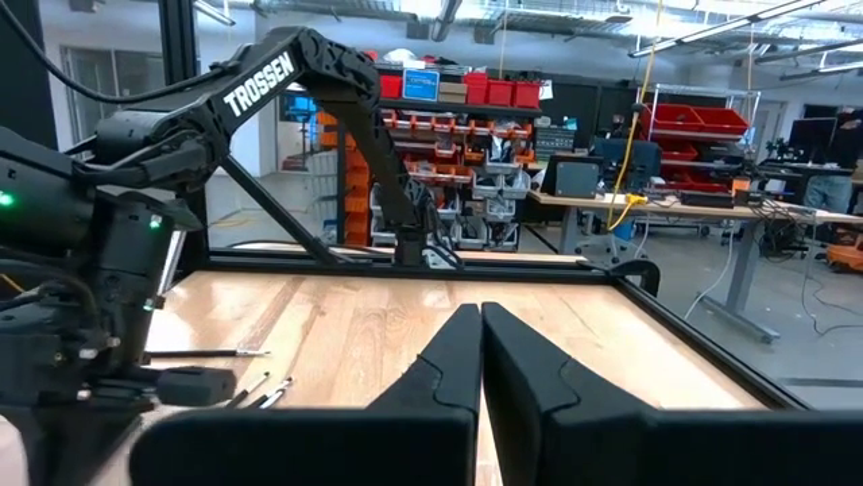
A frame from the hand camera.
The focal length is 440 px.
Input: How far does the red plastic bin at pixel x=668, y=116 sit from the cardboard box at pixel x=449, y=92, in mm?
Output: 2549 millimetres
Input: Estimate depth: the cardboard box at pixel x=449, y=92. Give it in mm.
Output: 2183 millimetres
